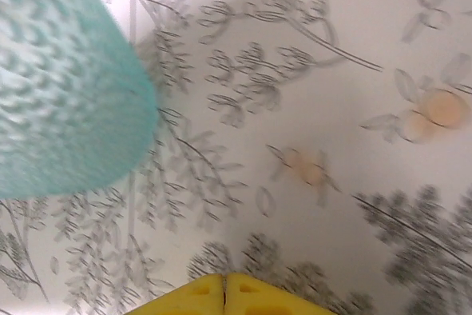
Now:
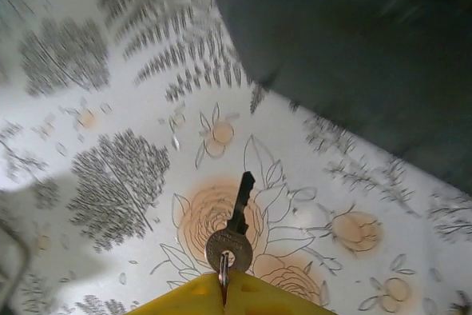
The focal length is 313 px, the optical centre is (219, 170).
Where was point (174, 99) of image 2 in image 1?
out of view
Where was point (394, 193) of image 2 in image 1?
out of view
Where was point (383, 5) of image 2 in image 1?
moved
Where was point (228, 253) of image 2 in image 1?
moved
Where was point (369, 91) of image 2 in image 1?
out of view
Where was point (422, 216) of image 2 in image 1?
out of view
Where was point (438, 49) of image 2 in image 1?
moved
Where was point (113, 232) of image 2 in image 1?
out of view
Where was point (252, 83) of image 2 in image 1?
out of view
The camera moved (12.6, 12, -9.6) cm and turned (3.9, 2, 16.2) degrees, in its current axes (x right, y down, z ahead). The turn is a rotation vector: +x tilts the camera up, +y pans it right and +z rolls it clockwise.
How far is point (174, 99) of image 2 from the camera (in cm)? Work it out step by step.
Match in image 1: out of view, so can't triangulate
Depth ~ 16.1 cm
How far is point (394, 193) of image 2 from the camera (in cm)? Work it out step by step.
Match in image 1: out of view, so can't triangulate
Depth ~ 12.6 cm
